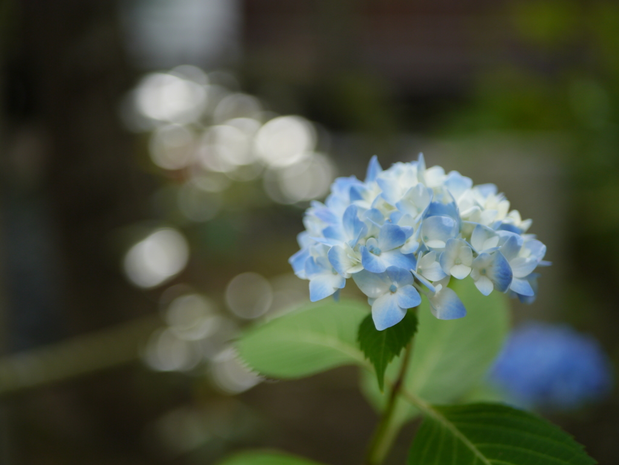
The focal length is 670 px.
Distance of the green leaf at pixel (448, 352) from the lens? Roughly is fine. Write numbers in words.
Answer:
four hundred sixty-eight millimetres
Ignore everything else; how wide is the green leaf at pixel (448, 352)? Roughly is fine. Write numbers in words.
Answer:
sixty-five millimetres
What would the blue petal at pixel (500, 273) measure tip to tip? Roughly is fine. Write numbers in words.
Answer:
twenty-one millimetres
